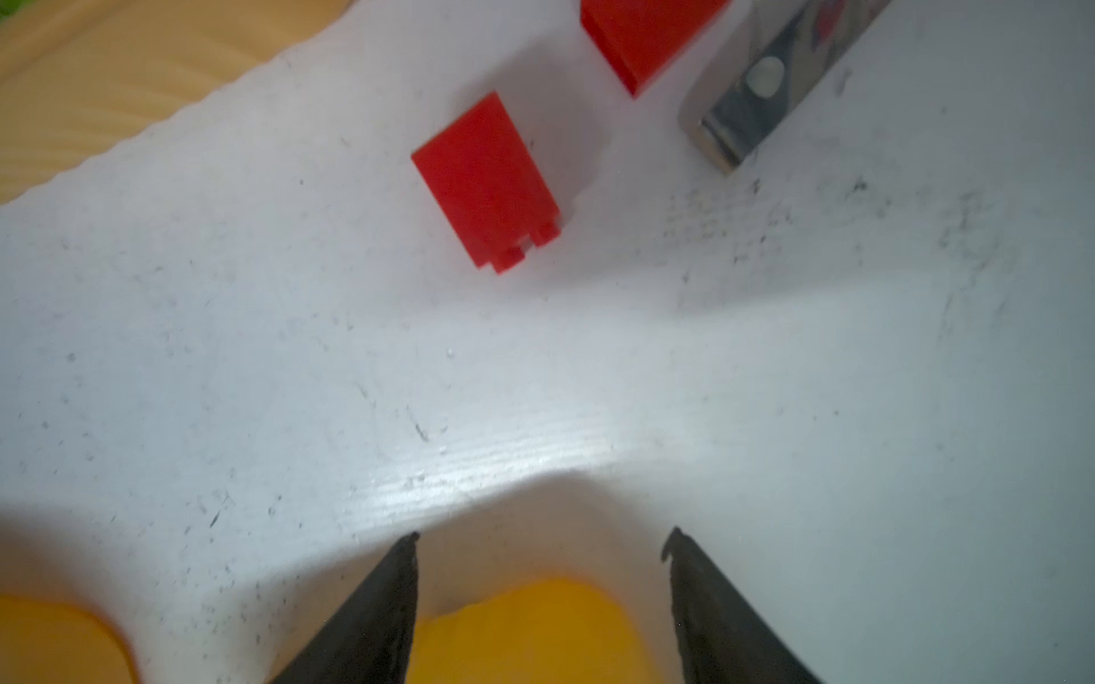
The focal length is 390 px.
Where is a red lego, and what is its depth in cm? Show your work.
Position in the image: (477, 167)
Edge pixels: (445, 214), (532, 161)
Size in the image = sqrt((532 - 445)**2 + (214 - 161)**2) = 102 px
Real size ~ 3.1 cm
Depth = focal length * real size / size in the image = 390 * 3.1 / 102 = 11.9 cm
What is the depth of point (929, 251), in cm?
14.1
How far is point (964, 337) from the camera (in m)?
0.15
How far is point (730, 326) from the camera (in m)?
0.15
